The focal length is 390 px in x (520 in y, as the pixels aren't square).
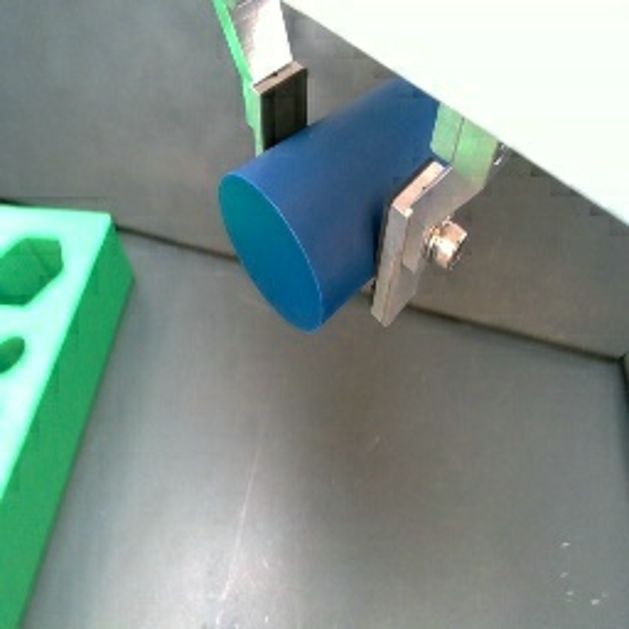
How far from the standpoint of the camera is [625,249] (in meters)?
0.268

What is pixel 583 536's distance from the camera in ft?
0.763

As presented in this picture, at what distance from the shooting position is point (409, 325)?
0.302m

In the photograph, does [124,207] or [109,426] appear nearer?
[109,426]

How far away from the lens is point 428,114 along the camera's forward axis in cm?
15.1

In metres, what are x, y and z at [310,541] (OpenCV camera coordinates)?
(0.002, 0.101, 0.229)

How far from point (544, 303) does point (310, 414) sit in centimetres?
18.4

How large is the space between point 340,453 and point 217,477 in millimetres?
80

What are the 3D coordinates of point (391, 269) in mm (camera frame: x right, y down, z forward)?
(26, -11, 117)

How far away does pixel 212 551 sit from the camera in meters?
0.226

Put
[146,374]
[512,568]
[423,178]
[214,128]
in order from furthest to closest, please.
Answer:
[214,128] → [146,374] → [512,568] → [423,178]

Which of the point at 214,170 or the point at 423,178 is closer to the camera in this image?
the point at 423,178

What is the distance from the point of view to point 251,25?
0.437 feet

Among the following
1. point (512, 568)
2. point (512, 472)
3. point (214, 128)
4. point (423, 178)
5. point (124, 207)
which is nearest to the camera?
point (423, 178)

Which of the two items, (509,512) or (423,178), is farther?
(509,512)

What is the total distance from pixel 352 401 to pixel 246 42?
188mm

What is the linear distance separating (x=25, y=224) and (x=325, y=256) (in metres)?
0.267

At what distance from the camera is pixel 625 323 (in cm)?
27.6

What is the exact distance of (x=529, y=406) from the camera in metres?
0.272

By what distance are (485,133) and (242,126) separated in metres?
0.245

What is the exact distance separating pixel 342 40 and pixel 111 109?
0.647ft

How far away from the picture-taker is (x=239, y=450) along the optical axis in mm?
254

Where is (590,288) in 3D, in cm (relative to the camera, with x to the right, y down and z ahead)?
(20.6, -1.6, 27.7)
